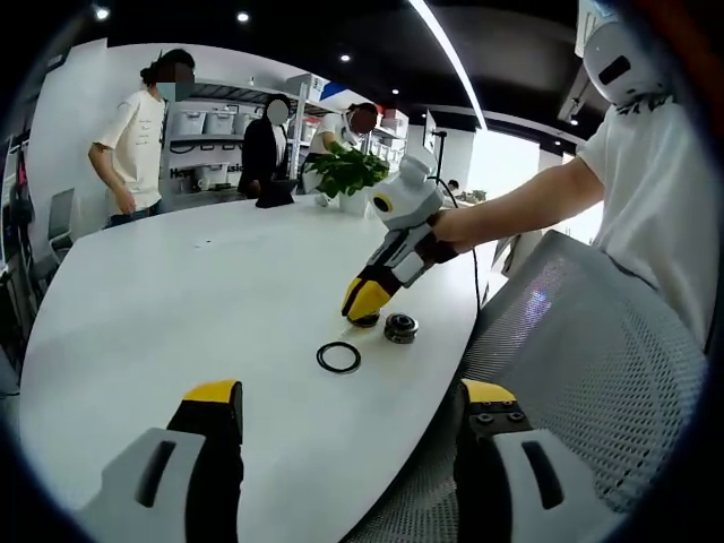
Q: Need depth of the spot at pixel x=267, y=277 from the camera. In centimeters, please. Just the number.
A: 39.7
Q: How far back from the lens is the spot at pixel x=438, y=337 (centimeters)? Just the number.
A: 29.8
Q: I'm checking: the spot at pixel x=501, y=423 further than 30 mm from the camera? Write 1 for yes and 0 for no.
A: 1
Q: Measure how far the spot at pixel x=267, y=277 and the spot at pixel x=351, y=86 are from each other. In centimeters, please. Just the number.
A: 446.1
